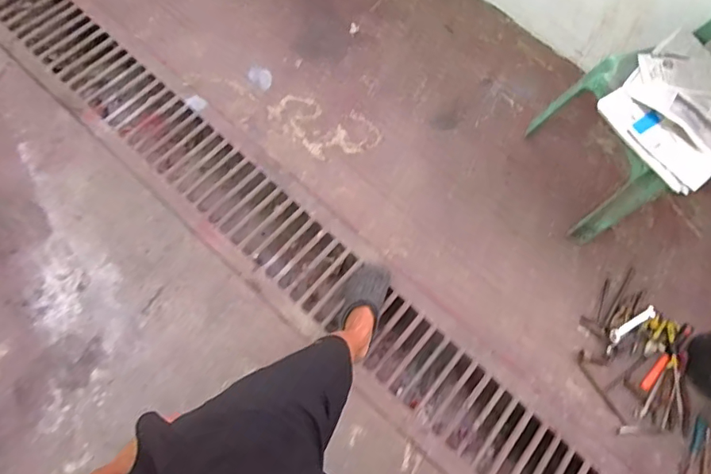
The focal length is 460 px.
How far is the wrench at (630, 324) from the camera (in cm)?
137.5
